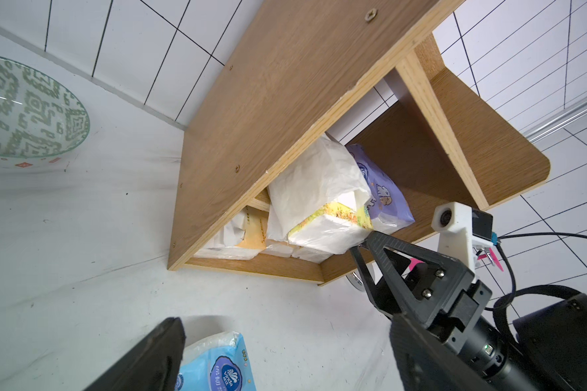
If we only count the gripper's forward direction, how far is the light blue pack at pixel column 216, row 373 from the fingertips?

2.7 inches

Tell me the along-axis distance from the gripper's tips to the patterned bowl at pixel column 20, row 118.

7.6 inches

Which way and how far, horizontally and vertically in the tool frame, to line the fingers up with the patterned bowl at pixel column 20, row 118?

11.3 inches to the left, 2.0 inches up

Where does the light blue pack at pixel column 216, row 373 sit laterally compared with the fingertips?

2.7 inches to the left

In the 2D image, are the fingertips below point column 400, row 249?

yes

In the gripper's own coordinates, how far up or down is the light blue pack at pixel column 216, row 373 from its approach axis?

6.7 inches down

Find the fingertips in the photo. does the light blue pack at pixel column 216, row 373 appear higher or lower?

lower

